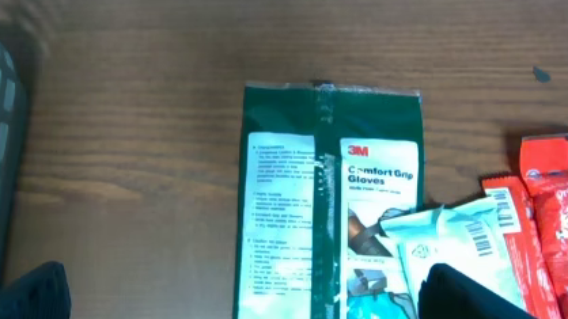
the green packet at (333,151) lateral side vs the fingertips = right
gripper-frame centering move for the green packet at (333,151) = right by 7 cm, down by 9 cm
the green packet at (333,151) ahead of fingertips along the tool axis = 22 cm
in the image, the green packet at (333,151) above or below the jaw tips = above
